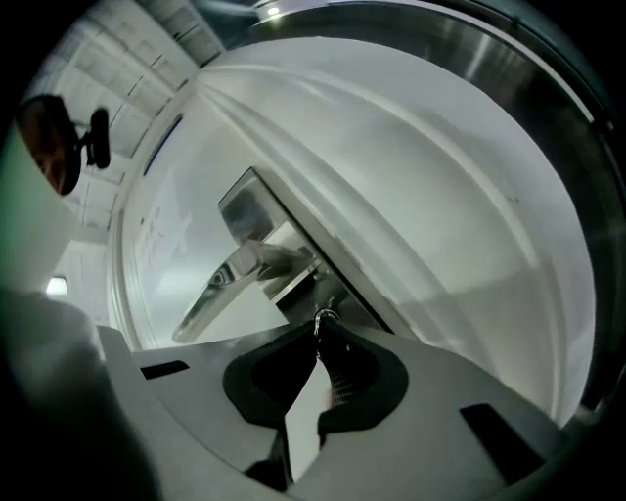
the lever @ (234, 280) distance to camera: 8.5 centimeters
the surface at (352, 318) distance to camera: 11.5 centimeters
the surface at (367, 266) distance to camera: 9.7 centimeters
the surface at (189, 311) distance to camera: 9.0 centimeters
